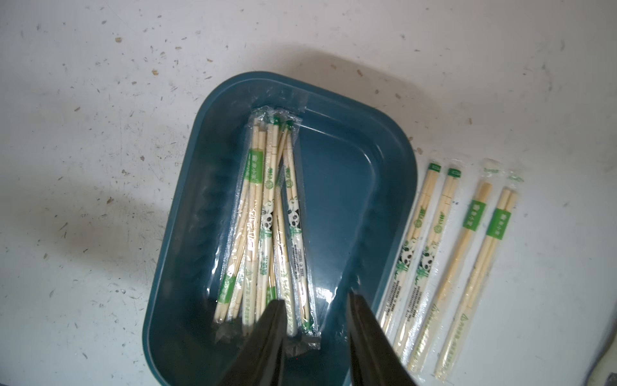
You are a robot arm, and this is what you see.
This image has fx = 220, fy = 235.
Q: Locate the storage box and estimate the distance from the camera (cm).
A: (334, 201), 22.0 cm
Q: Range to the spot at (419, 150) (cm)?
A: 21.5 cm.
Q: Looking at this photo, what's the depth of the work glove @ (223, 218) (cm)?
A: No work glove in this image.
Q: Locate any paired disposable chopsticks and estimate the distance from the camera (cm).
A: (263, 216), 20.9 cm
